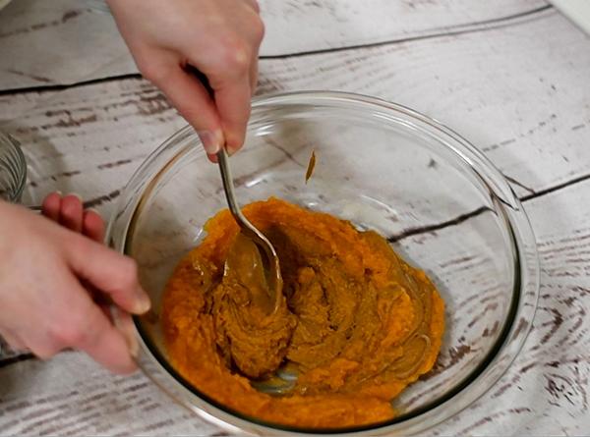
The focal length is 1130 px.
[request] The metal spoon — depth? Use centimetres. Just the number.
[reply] 69.5
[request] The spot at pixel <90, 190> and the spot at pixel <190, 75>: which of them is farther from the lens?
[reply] spot at pixel <90, 190>
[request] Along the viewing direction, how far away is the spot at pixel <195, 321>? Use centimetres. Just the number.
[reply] 67.5
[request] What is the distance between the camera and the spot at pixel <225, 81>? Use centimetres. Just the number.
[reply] 61.9
